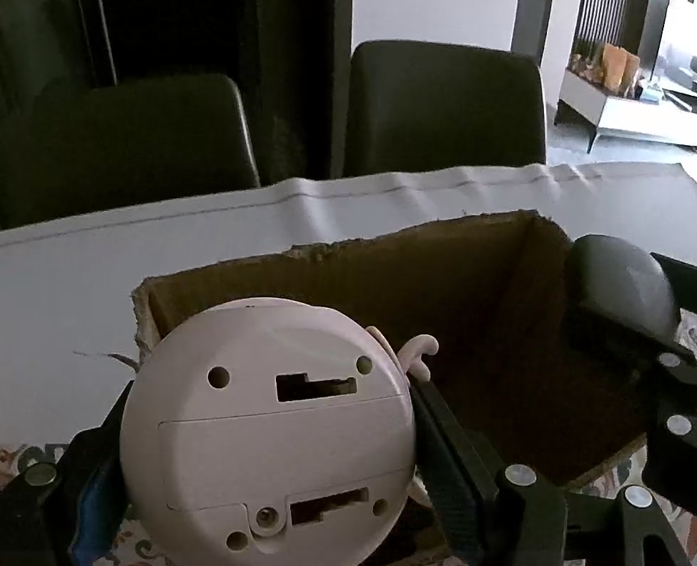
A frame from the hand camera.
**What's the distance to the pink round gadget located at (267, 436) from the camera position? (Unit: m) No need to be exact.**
0.08 m

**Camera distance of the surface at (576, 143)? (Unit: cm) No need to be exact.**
237 cm

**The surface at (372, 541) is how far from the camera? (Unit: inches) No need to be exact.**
3 in

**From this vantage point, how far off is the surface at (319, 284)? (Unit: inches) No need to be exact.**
8 in

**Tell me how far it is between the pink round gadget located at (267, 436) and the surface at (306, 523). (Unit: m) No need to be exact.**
0.02 m

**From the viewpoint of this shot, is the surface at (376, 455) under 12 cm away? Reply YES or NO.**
YES

